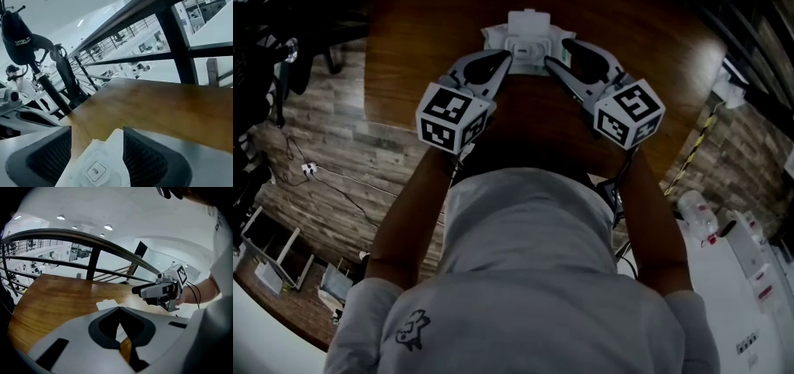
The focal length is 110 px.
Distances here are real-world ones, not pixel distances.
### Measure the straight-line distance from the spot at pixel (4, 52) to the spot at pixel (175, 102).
~4784 millimetres.

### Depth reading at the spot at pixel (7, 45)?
~308 millimetres.

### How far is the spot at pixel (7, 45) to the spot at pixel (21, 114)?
~395 millimetres.

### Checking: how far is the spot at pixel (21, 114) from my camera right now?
~160 millimetres.

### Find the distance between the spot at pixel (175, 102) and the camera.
~289 millimetres.

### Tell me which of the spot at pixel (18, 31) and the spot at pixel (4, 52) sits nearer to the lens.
The spot at pixel (18, 31).

